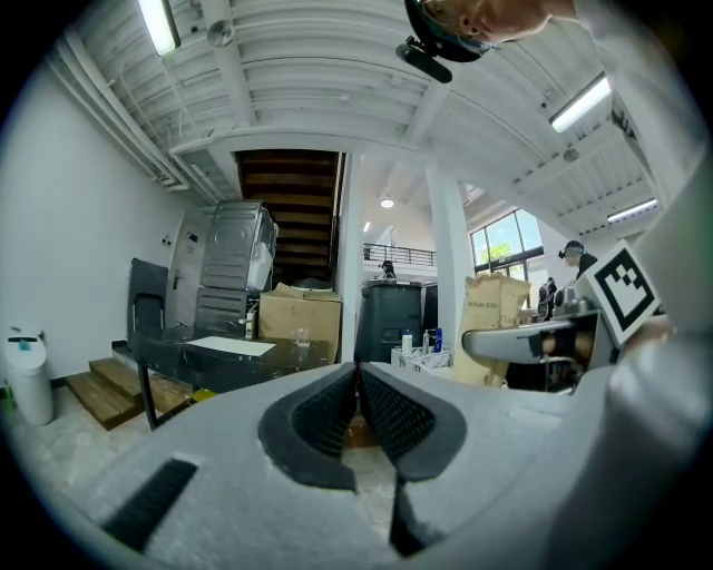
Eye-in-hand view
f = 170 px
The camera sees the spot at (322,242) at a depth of 262cm.
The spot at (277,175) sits 182cm from the camera.
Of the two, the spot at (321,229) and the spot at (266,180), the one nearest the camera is the spot at (266,180).
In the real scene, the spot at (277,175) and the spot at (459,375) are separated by 246cm, point to point.
